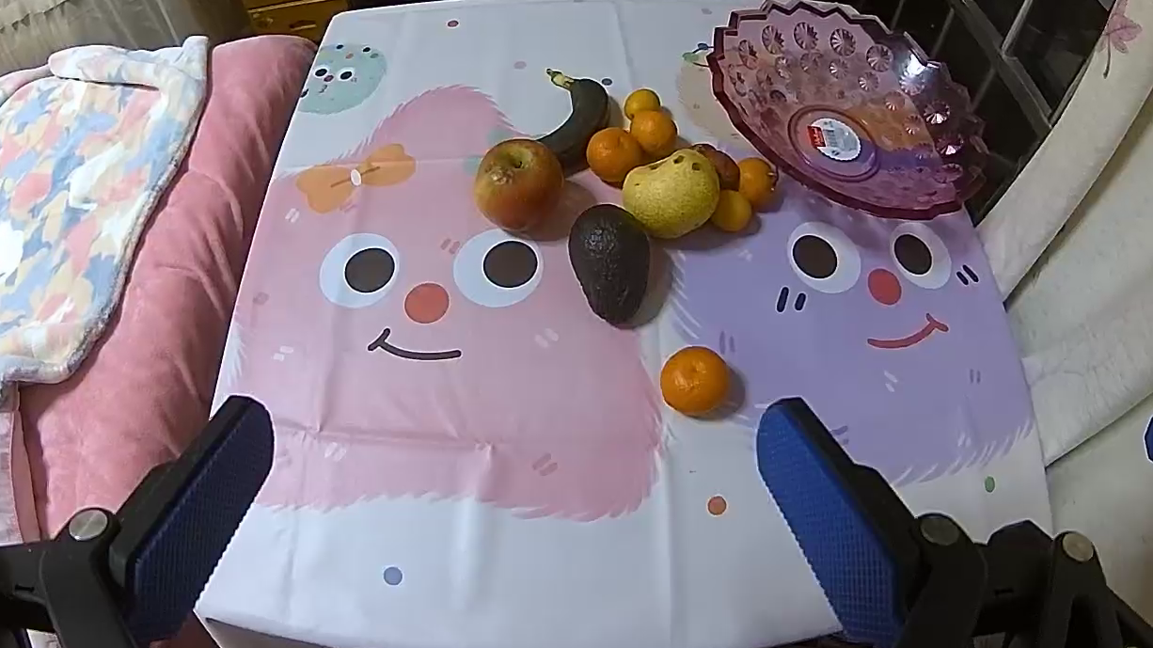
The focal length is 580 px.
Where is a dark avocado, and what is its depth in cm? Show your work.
Position in the image: (611, 265)
Edge pixels: (591, 208), (637, 314)
Size in pixels = sqrt((637 - 591)**2 + (314 - 208)**2) = 116 px
Physical size ~ 8.0 cm
Depth = focal length * physical size / size in pixels = 580 * 8.0 / 116 = 40.0 cm
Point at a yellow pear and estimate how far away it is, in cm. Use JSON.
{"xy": [672, 192], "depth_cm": 39.5}
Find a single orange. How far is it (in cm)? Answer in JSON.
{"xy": [693, 380], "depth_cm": 34.7}
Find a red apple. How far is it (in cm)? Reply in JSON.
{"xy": [517, 185], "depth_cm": 41.5}
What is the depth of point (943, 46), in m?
0.591
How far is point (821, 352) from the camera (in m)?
0.377
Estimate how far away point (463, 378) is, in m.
0.396
